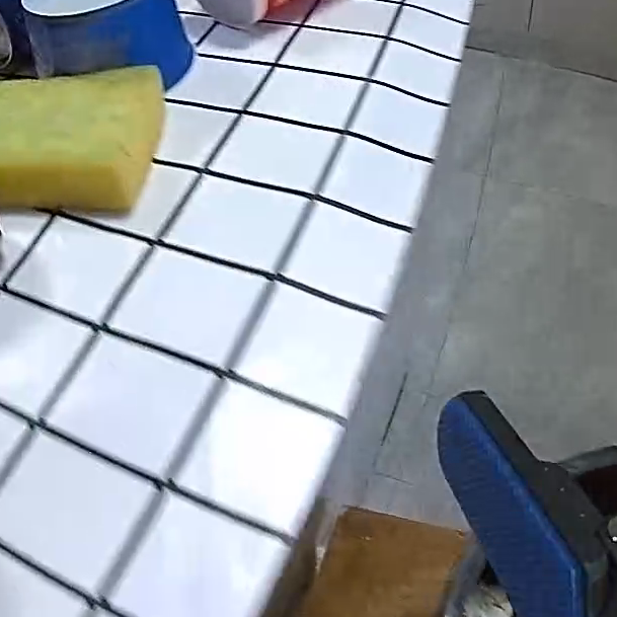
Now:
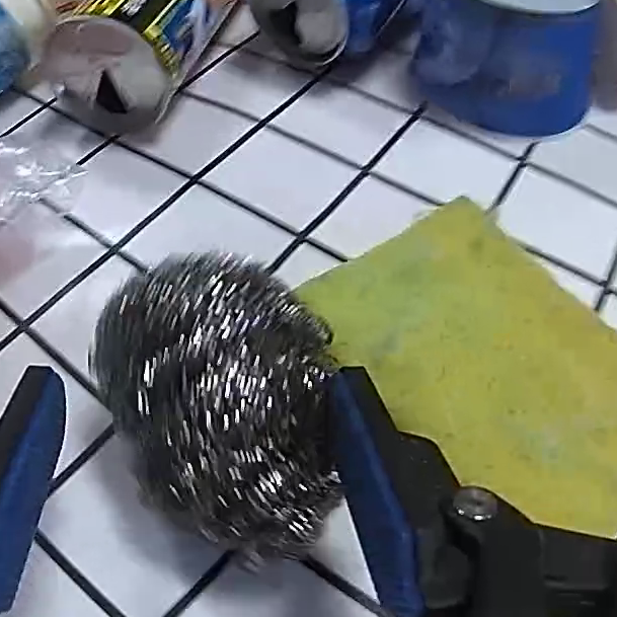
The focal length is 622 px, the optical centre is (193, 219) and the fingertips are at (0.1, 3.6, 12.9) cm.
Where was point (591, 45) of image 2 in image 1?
[177, 10]
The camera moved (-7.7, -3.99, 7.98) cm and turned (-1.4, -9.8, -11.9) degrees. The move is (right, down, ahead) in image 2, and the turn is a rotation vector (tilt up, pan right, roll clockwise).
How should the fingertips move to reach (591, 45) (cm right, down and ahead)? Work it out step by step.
Match in image 1: (177, 10)
Lens distortion: too large to triangulate
Estimated depth ~ 18.9 cm
Right of the camera ~ 14.7 cm
Down from the camera ~ -6.5 cm
From the fingertips = (right, down, depth) - fingertips = (14.7, -6.5, 18.9) - (0.1, 3.6, 12.9) = (14.6, -10.1, 6.0) cm
If I closed now, would that point be between the fingertips? no
